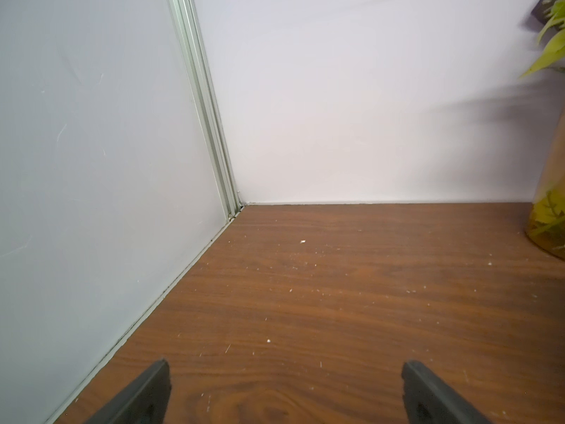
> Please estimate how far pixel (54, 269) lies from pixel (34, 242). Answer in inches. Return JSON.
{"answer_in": 1.3}
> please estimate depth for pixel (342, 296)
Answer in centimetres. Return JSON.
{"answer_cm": 26.8}
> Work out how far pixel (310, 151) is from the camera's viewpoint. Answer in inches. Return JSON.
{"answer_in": 19.7}
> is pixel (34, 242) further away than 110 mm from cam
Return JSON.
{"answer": true}
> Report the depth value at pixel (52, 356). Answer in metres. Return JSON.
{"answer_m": 0.240}
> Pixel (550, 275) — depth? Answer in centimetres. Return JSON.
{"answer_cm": 25.7}
